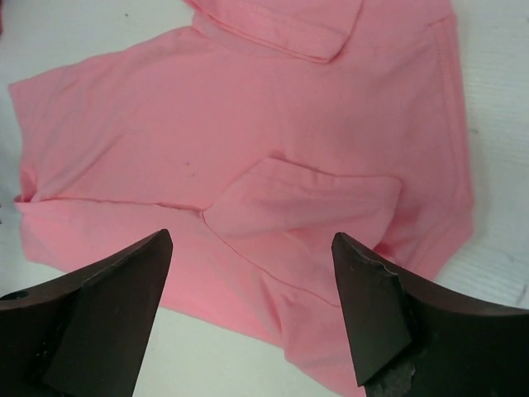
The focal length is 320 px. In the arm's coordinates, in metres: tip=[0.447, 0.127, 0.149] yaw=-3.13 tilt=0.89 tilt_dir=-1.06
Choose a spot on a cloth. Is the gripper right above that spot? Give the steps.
Cloth: at (273, 126)
Spot straight below the gripper: (339, 205)
Offset right in the image ≈ -0.060 m
Offset up in the image ≈ 0.065 m
Image right, in the arm's axes = (cos(yaw), sin(yaw)) = (cos(-3.13), sin(-3.13)) = (-1.000, -0.012)
Image up, in the arm's axes = (-sin(yaw), cos(yaw)) = (0.012, -1.000)
Move = offset right × image right + offset up × image up = -0.060 × (-1.000, -0.012) + 0.065 × (0.012, -1.000) = (0.061, -0.064) m
Target = tip + move = (0.447, 0.127) + (0.061, -0.064) = (0.508, 0.063) m
Length of the move = √(0.061² + (-0.064)²) = 0.088 m
Lined up (within 0.02 m)? 0.088 ≥ 0.02, so no
